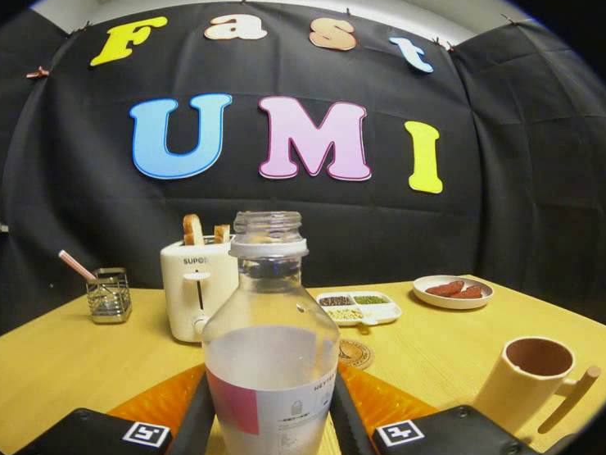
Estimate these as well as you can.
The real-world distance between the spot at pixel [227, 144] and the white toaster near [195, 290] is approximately 0.500 metres.
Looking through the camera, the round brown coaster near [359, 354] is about 0.324 metres away.
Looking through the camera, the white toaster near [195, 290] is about 0.330 metres away.
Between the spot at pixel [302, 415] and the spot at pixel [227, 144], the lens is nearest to the spot at pixel [302, 415].
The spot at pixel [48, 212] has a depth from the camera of 0.515 metres.
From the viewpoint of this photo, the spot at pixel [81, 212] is 0.553 metres away.
